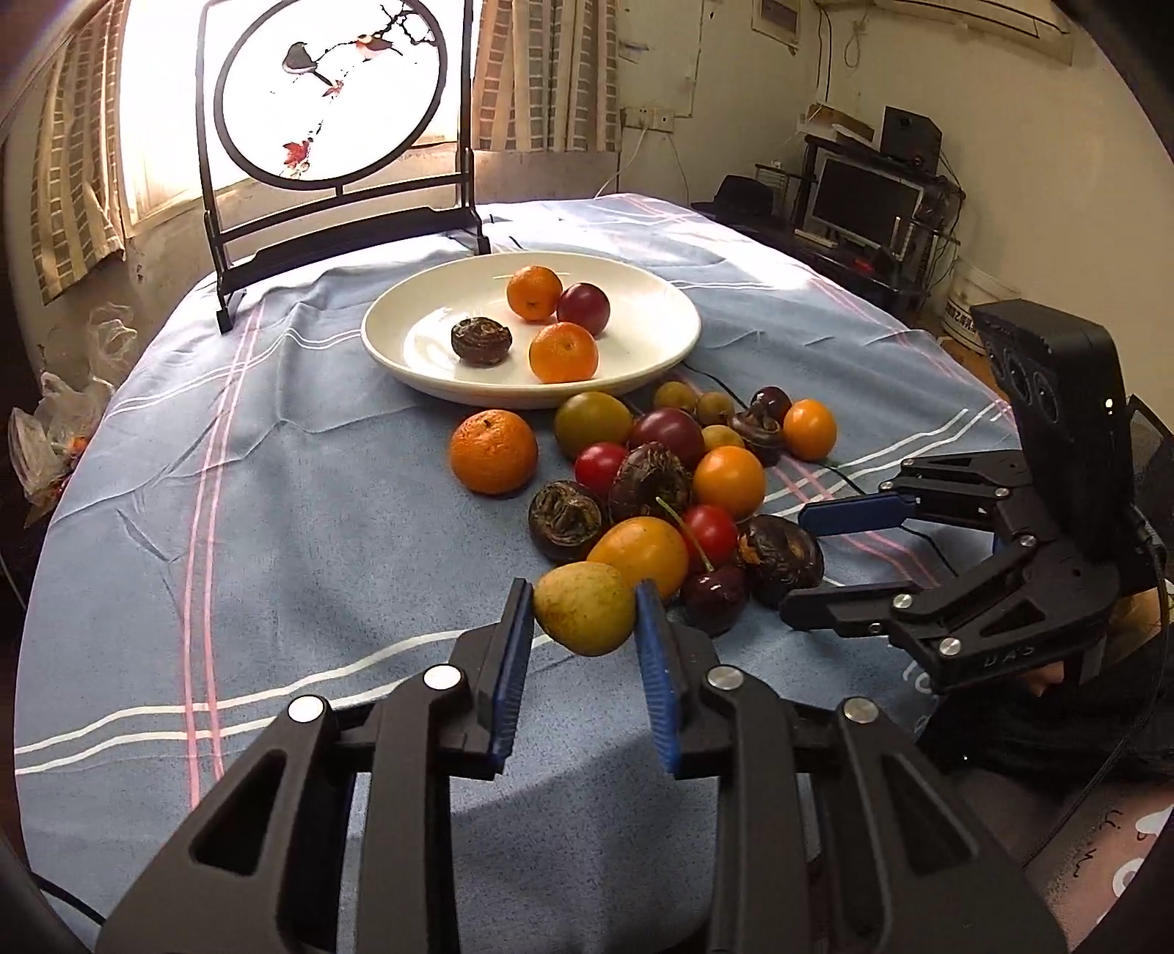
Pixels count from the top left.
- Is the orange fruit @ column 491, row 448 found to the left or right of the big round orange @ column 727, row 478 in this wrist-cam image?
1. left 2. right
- 1
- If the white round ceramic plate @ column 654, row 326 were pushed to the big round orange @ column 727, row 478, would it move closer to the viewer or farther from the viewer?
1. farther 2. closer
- 2
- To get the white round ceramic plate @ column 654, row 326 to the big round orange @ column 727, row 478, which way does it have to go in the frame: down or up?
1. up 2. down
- 2
